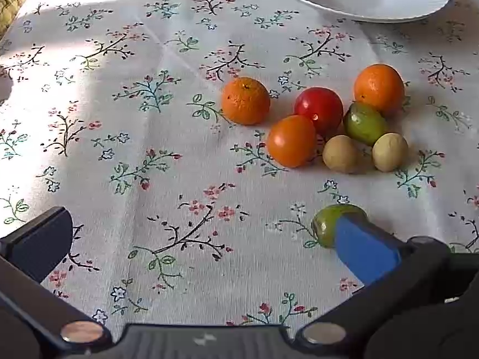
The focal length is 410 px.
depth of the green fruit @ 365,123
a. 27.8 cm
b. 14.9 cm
a. 27.8 cm
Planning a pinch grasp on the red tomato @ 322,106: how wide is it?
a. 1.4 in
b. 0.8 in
a. 1.4 in
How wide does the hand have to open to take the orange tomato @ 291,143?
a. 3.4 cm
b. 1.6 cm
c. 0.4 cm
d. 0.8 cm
a. 3.4 cm
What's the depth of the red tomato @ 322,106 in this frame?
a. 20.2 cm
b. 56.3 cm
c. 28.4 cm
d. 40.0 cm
c. 28.4 cm
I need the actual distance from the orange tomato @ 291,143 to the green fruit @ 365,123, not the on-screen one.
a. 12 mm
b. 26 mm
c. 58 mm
c. 58 mm
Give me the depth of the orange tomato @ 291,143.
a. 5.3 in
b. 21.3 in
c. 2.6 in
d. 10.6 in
d. 10.6 in
